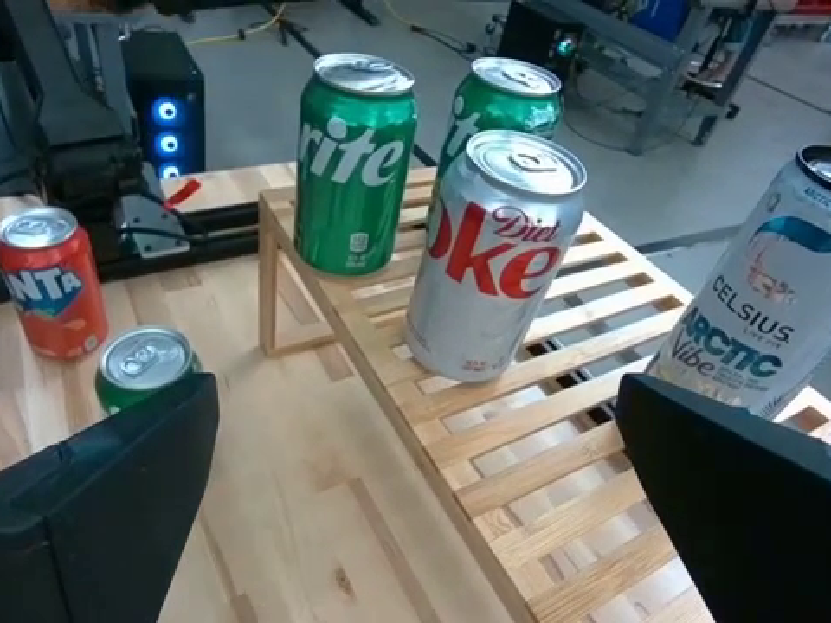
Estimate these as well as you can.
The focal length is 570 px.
the green can at (357,132) depth along approach from the gripper tips: 8 inches
left/right shift for the red can at (45,256): left: 10 inches
the silver can at (830,248) lateral position vs fingertips: right: 6 inches
distance, fingertips to the Diet Coke can at (508,210): 6 inches
